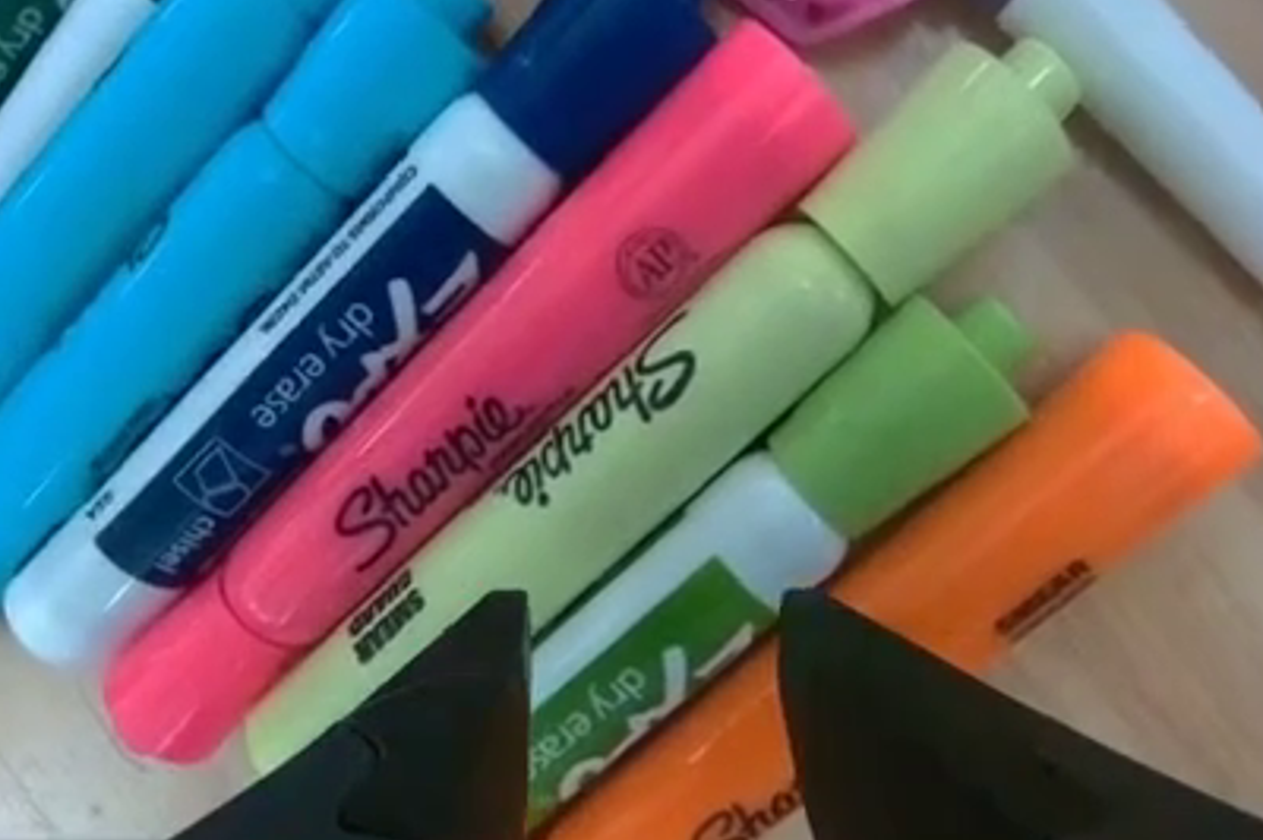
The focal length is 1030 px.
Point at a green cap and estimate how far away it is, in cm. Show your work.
Location: (914, 408)
Endpoints: (800, 495), (1017, 322)
Span in the image = sqrt((1017 - 800)^2 + (495 - 322)^2) = 278 px
Actual span ≈ 3.0 cm
Depth = focal length * actual span / span in the image = 1030 * 3.0 / 278 = 11.1 cm
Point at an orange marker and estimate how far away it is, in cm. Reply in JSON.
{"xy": [1138, 440], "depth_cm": 10.3}
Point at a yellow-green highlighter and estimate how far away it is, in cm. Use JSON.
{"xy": [964, 159], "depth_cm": 10.3}
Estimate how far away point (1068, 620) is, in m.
0.121
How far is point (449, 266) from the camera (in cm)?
11.9
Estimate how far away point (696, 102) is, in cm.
10.9
